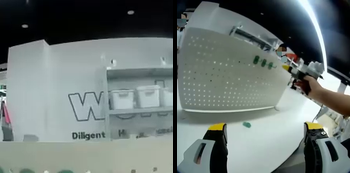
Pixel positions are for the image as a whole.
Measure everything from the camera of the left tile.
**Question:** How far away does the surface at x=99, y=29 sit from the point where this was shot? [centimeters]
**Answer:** 272.7

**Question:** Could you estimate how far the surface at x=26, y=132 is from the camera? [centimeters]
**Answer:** 251.0

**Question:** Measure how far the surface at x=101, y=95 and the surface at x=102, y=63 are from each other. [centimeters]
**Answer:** 52.6

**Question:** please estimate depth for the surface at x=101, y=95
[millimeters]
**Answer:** 2672

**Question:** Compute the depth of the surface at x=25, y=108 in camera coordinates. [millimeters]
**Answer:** 2604

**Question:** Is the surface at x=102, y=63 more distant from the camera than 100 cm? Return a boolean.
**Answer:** true

